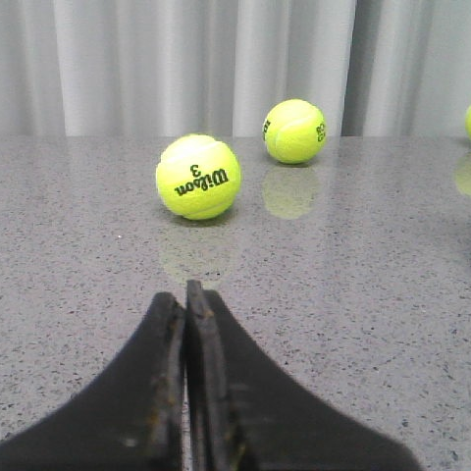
**Is the ball at column 198, row 172 small enough across to fit a 100 mm opening? True or false?**
true

